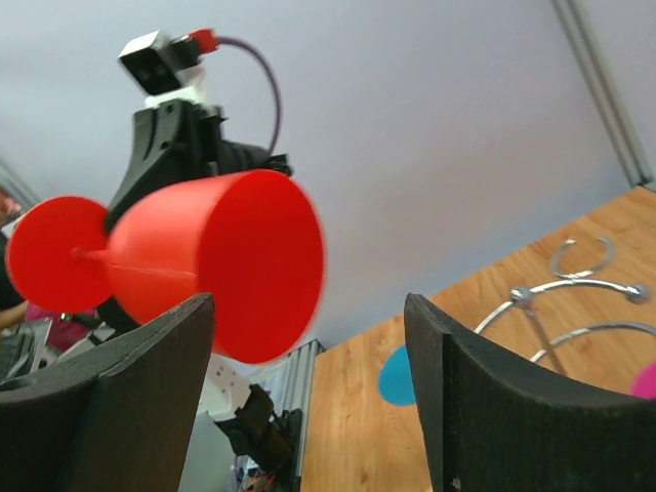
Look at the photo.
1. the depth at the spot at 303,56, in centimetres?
76.8
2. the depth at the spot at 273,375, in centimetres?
99.4
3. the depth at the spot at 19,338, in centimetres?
87.3
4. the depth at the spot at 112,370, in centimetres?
8.0
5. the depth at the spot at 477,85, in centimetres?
77.3
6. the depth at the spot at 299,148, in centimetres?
83.4
